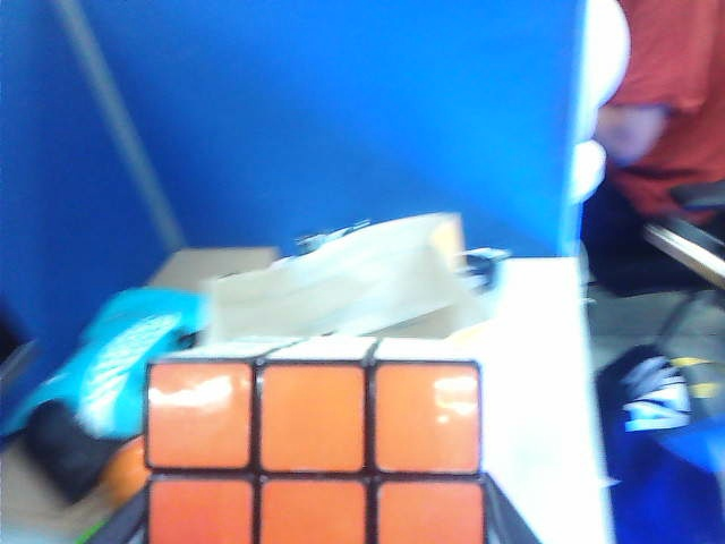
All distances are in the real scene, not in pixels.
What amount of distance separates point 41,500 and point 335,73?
1.771 ft

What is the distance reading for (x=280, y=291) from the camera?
0.31 m

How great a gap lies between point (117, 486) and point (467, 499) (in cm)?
46.9

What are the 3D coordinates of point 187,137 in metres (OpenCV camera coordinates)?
(-0.250, -0.184, 0.699)

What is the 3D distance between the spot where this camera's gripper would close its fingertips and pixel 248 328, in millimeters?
224

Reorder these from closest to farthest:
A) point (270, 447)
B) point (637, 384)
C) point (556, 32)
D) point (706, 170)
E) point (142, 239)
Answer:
point (270, 447), point (556, 32), point (142, 239), point (637, 384), point (706, 170)

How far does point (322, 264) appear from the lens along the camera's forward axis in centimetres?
30.6

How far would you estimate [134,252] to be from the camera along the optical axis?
0.75 m

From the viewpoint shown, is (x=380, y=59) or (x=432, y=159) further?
(x=432, y=159)

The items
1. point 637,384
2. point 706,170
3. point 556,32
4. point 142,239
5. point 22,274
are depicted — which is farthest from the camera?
point 706,170

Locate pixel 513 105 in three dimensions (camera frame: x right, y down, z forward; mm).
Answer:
(156, -185, 569)

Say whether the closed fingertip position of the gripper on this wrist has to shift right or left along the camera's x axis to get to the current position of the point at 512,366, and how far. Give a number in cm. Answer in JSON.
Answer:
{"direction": "right", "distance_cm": 16.2}

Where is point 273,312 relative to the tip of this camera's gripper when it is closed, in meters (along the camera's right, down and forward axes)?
(-0.050, -0.014, 0.215)

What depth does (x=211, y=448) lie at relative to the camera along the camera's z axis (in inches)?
3.25

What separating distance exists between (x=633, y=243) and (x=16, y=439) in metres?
1.11

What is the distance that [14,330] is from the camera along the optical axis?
425 mm

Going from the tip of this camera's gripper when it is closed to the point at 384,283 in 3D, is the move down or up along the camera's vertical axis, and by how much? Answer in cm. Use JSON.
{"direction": "up", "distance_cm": 3.2}

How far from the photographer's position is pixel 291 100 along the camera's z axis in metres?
0.63

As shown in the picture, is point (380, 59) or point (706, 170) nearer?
point (380, 59)

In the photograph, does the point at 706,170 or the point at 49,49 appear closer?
the point at 49,49

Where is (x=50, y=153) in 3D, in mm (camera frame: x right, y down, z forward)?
(-376, -140, 604)

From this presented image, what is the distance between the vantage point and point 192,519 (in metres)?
0.08

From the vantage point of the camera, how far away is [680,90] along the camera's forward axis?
2.875 feet

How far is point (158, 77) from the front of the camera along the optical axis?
651mm

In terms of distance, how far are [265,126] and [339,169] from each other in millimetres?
107

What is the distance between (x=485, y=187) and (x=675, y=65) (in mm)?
496

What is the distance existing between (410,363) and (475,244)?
633 mm
